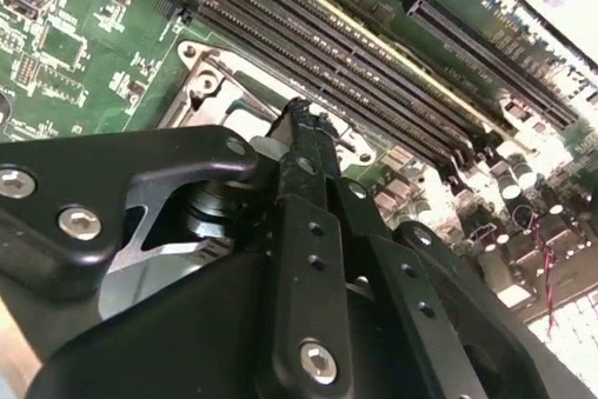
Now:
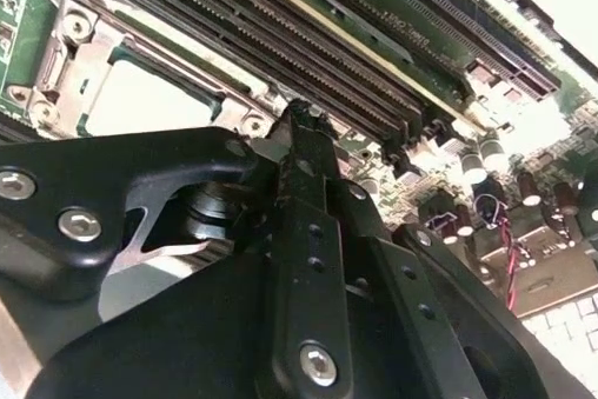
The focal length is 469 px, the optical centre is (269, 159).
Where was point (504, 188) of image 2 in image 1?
[531, 202]
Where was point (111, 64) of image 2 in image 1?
[228, 113]
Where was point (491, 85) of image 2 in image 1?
[523, 120]
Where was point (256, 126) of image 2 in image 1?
[338, 159]
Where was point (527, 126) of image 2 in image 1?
[549, 151]
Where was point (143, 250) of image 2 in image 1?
on the gripper
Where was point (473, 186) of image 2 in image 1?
[507, 201]
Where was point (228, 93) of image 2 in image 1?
hidden
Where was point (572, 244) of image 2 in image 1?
[589, 244]
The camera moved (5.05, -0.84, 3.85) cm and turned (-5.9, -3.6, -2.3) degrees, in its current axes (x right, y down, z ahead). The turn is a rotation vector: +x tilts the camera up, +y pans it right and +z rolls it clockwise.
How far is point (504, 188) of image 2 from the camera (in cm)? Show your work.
Match in image 1: (531, 202)
Lens distortion: small
With the camera's turn undone = (531, 202) rotated by (5.9, 3.6, 2.3) degrees = (569, 166)
Shift in x = 569 - 504 = 65 px
Pixels from centre = 569 - 269 = 300 px
Depth = (focal length × move right - pixels from centre × move ahead) / shift = (469 × 5.05 - 300 × 3.85) / 65 = (2368.45 - 1155) / 65 = 1213.45 / 65 = 18.7 cm
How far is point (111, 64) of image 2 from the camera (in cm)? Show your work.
Match in image 1: (228, 113)
Lens distortion: small
With the camera's turn undone = (228, 113) rotated by (5.9, 3.6, 2.3) degrees = (260, 63)
Shift in x = 260 - 111 = 149 px
Pixels from centre = 260 - 269 = -9 px
Depth = (focal length × move right - pixels from centre × move ahead) / shift = (469 × 5.05 - (-9) × 3.85) / 149 = (2368.45 - (-34.65)) / 149 = 2403.1 / 149 = 16.1 cm
